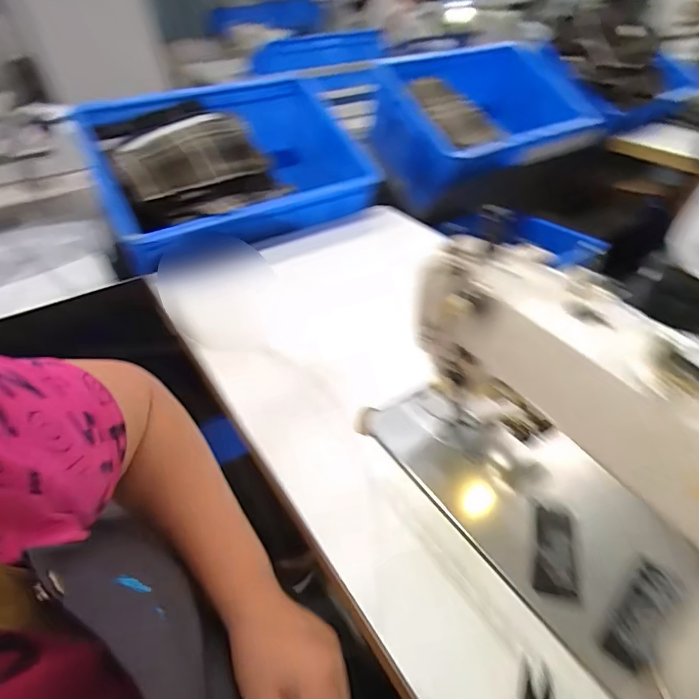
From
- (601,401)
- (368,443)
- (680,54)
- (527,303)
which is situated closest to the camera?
(601,401)

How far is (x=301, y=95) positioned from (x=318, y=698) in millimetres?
1180

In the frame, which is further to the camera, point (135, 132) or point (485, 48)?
point (485, 48)

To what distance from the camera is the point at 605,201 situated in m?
1.95

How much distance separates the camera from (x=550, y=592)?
15.48 inches

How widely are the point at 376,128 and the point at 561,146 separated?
0.53 meters

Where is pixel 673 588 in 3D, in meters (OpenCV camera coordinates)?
(0.275, 0.203, 0.390)

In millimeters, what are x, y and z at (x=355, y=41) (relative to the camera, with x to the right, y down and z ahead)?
(22, -1225, 1830)

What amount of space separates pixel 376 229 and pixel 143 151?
468 mm

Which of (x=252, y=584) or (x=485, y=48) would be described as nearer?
(x=252, y=584)

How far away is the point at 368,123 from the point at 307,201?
0.63 meters

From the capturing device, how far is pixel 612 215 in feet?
6.51

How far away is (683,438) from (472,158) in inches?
40.41

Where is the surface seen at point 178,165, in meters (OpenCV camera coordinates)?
(-0.310, -0.334, 0.832)

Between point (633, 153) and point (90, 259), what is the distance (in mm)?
1414

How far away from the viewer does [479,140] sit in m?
1.13

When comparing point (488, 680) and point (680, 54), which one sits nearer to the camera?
point (488, 680)

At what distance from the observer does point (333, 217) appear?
1.01 metres

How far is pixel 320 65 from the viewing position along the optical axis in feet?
5.96

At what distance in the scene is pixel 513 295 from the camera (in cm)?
36.0

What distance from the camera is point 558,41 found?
1.38m

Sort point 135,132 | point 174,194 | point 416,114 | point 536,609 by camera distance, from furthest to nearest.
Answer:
point 416,114
point 135,132
point 174,194
point 536,609

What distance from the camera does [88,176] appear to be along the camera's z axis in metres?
1.04
